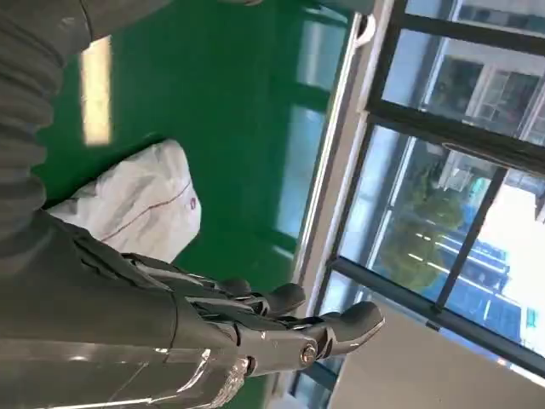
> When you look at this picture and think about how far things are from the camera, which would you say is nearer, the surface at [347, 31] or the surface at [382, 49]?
The surface at [347, 31]
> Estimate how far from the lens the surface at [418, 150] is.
2.80 m
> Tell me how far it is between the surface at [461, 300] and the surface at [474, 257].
0.39 m
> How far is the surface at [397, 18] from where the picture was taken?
2.63 m
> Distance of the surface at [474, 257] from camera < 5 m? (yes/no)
Yes
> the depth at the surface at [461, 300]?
2.90 m
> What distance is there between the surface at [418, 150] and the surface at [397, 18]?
0.98 m
